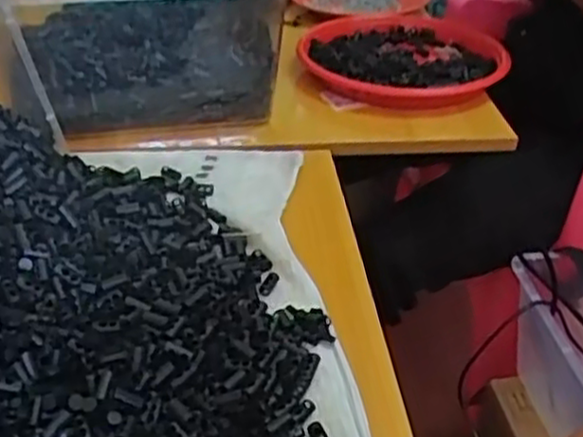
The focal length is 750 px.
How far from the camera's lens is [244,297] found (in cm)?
52.4

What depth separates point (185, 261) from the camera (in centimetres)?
55.5

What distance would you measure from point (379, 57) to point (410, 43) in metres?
0.072

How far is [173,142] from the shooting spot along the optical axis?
737 mm

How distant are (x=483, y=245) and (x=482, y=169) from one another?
0.361 feet

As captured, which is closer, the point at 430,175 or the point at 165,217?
the point at 165,217

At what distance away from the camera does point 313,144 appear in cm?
73.9

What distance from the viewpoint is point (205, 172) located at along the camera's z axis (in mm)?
682

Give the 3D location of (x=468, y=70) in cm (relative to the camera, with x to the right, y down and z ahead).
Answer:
(20.6, -17.2, 87.3)

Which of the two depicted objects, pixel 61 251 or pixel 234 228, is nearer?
pixel 61 251

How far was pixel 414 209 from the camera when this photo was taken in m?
0.899

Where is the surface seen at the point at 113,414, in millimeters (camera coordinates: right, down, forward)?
(-99, 109, 420)

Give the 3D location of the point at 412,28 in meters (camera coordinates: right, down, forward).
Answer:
(0.157, -0.245, 0.971)

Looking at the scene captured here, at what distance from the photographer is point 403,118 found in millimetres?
782

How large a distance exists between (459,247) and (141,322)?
49.0cm

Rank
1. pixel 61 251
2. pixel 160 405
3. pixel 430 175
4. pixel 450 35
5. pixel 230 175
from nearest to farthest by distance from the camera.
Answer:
pixel 160 405
pixel 61 251
pixel 230 175
pixel 450 35
pixel 430 175

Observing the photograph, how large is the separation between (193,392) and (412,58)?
0.585m

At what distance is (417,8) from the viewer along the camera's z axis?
101.3 cm

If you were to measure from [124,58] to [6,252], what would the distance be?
0.311m

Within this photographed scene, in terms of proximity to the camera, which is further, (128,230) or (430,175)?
(430,175)

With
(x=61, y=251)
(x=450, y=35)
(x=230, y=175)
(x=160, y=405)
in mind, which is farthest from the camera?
(x=450, y=35)

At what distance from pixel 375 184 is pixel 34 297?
0.726 metres

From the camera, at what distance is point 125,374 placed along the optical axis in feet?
1.445
